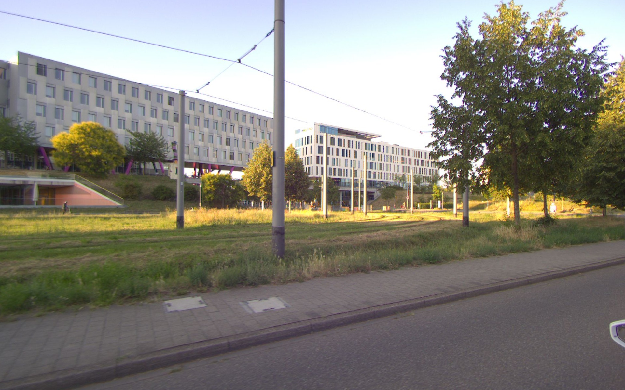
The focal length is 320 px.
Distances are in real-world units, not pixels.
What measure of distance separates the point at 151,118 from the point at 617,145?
81.1m

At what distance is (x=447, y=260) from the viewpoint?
7688 millimetres

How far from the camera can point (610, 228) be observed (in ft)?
45.1

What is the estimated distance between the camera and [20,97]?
191 ft

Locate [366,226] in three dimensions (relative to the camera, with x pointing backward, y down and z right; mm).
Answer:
(-14311, 1238, 2307)

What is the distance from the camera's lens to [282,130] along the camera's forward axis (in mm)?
8417

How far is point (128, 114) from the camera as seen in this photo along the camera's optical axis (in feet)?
235

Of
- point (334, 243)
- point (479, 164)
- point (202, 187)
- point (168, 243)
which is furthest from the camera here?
point (202, 187)

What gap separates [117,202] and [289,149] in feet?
89.0

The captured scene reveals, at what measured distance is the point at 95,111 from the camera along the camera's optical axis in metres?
66.9

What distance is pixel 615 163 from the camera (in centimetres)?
2169

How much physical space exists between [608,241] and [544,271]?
749cm

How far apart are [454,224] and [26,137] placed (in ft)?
213

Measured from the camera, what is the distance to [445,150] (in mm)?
13185

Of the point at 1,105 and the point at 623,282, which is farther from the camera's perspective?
the point at 1,105

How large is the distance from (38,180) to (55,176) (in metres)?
2.15

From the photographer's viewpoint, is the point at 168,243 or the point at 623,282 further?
the point at 168,243

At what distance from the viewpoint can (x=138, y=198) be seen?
168 feet

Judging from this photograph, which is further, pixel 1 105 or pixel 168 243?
pixel 1 105

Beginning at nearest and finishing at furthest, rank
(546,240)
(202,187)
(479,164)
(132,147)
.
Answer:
(546,240)
(479,164)
(202,187)
(132,147)

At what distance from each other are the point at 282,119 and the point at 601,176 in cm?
2446

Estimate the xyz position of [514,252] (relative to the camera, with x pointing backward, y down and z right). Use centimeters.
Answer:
(-893, 149, 555)

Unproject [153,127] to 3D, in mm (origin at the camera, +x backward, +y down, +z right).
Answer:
(-75581, -15753, -37972)
